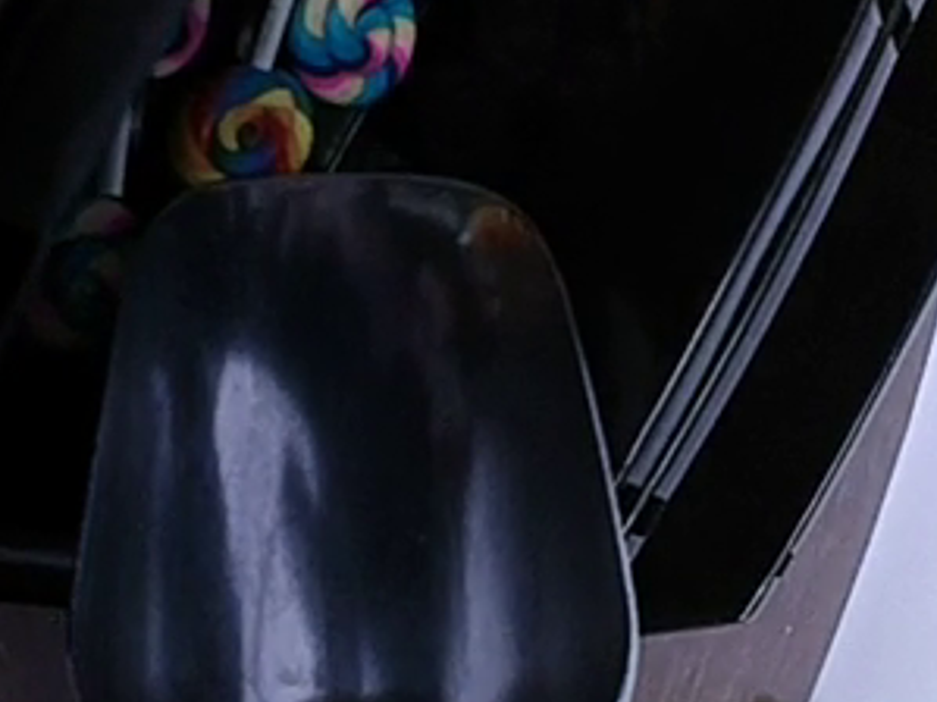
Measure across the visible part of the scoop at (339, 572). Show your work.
Actual size: about 5.9 cm
Opposite edges: (74, 619), (614, 524)
Size in the image = sqrt((614 - 74)^2 + (619 - 524)^2) = 548 px
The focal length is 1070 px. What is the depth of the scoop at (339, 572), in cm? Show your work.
Distance from the camera = focal length * actual size / size in the image = 1070 * 5.9 / 548 = 11.5 cm
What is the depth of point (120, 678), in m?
0.101
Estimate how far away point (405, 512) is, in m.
0.111
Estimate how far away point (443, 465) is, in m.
0.114
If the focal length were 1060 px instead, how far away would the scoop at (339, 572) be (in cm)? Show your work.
Distance from the camera = focal length * actual size / size in the image = 1060 * 5.9 / 548 = 11.4 cm
